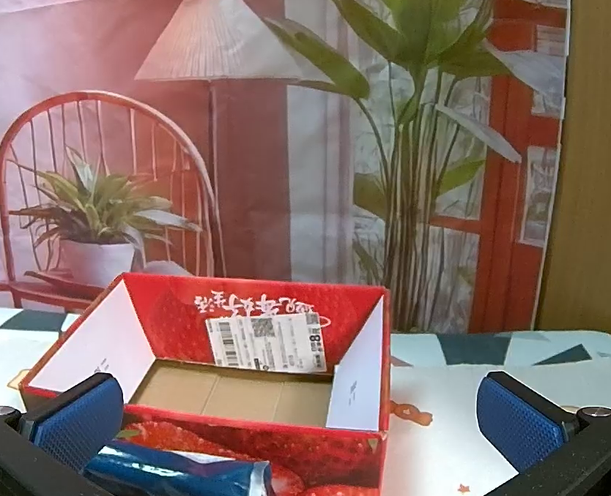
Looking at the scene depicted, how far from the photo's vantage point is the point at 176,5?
0.702 m

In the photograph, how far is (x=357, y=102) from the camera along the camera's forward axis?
73.4cm

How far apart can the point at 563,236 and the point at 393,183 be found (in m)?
0.270

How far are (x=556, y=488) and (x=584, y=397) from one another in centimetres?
59.8

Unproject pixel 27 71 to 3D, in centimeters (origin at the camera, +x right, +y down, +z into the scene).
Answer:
(-44.3, -28.3, 76.1)

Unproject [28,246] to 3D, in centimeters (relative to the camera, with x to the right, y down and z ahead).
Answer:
(-49.5, -0.2, 89.0)

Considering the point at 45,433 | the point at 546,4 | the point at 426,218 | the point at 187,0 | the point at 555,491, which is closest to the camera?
the point at 555,491

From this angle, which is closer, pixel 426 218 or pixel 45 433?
pixel 45 433

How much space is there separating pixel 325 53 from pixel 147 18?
0.859 ft

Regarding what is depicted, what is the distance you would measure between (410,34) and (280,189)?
0.290 meters

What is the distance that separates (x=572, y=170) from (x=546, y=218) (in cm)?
8.3

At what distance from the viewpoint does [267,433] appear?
14.87 inches

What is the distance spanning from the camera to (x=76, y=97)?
772 millimetres

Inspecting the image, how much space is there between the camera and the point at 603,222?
701 millimetres

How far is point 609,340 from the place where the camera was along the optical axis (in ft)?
2.227

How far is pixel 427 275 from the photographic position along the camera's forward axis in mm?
815

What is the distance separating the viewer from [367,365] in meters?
0.493

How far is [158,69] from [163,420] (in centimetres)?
53.4

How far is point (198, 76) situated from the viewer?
2.434 feet

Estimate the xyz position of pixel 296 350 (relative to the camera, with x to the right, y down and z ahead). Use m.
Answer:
(-0.010, 0.115, 0.607)

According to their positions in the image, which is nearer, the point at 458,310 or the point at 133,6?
the point at 133,6

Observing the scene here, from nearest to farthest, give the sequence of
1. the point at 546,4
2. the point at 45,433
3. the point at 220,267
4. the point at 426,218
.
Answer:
the point at 45,433, the point at 546,4, the point at 426,218, the point at 220,267
